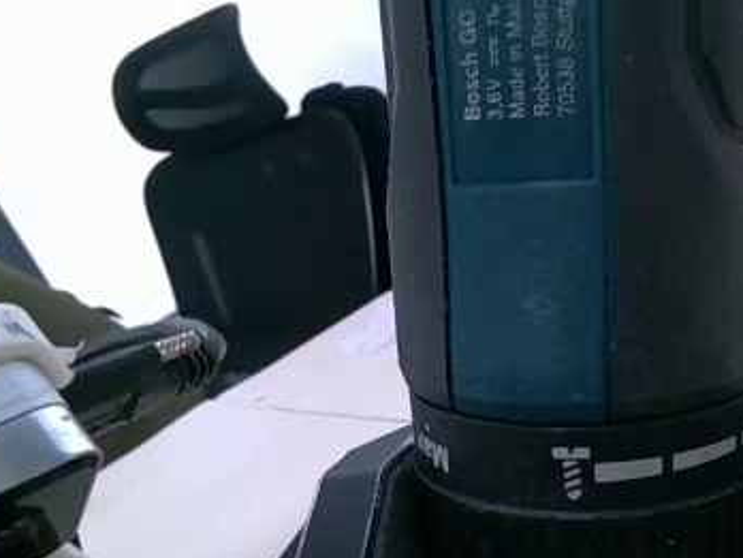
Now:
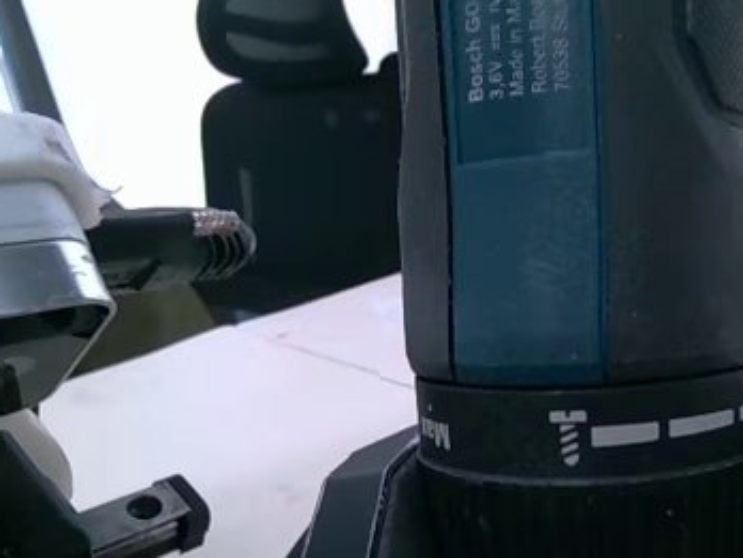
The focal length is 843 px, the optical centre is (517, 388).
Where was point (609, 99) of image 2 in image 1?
moved
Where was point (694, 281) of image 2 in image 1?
moved
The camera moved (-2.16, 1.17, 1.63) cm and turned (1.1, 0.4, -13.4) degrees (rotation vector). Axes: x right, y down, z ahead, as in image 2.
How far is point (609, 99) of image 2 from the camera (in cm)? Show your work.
Same point in image 1: it moved, so can't triangulate
Depth by eye ≈ 6.8 cm
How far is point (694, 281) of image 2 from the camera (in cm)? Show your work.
Same point in image 1: it moved, so can't triangulate
Depth by eye ≈ 7.2 cm
